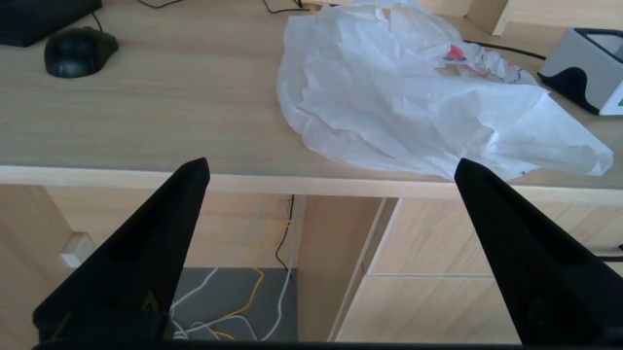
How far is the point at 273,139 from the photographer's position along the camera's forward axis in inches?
12.10

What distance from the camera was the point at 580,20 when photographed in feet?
2.107

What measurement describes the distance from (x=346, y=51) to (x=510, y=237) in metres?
0.317

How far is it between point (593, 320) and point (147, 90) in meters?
0.389

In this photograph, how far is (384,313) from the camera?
18.66 inches

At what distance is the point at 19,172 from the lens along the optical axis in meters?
0.256

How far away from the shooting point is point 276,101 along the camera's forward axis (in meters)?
0.351

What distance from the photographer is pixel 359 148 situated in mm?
288

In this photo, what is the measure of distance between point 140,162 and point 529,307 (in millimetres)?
280

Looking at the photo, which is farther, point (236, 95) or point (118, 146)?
point (236, 95)

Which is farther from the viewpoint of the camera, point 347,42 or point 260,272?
point 260,272

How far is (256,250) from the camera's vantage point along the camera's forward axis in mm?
1165

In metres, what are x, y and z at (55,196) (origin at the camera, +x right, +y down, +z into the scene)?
(-0.766, 0.050, 0.933)

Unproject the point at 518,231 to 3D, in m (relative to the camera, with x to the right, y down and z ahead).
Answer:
(0.059, 0.015, 0.091)

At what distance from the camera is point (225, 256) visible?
3.904 ft

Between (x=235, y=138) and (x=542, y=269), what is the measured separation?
0.873 ft

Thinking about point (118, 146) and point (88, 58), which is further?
point (88, 58)

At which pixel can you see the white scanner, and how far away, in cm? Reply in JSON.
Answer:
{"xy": [584, 63], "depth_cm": 41.2}
